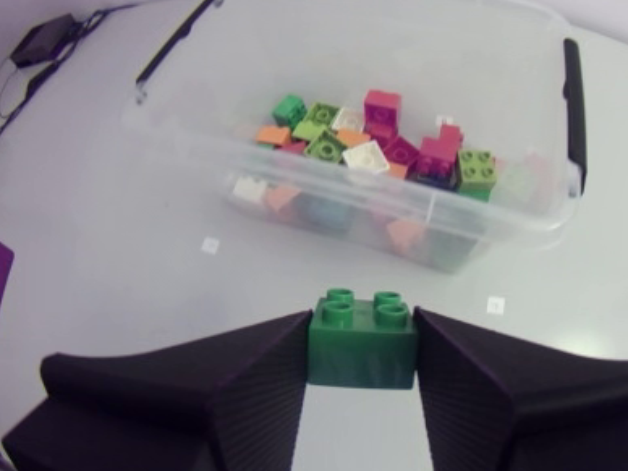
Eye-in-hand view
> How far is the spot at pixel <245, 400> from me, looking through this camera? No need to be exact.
54 mm
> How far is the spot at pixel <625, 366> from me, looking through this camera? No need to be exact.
38 mm
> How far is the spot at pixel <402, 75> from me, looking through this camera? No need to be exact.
307 mm
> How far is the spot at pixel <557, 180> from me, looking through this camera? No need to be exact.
152 mm
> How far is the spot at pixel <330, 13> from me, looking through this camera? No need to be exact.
272 mm
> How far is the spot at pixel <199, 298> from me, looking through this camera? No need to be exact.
353 mm
